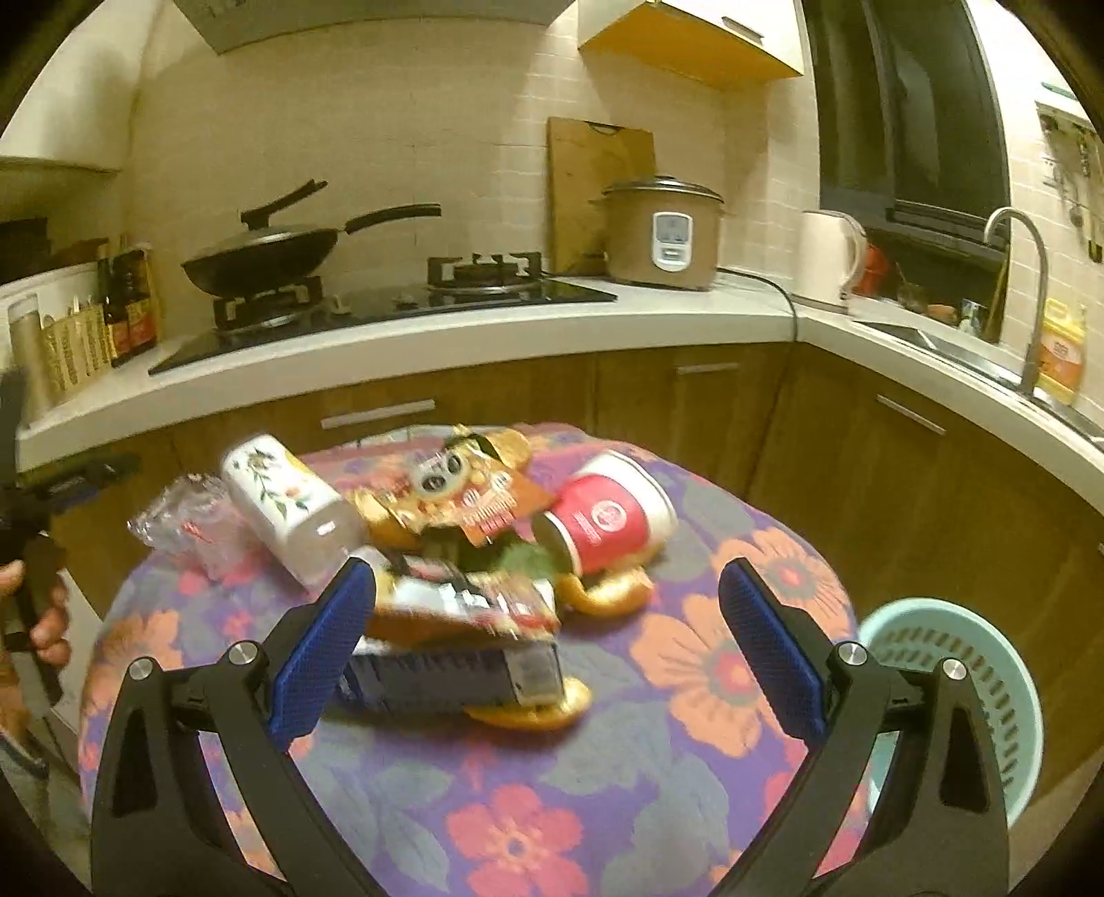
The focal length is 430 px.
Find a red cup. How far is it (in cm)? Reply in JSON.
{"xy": [611, 512], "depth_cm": 26.2}
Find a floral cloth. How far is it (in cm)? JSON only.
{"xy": [649, 798], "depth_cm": 14.2}
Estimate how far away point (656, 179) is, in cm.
74.6
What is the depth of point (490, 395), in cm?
53.5
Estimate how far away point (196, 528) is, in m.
0.254
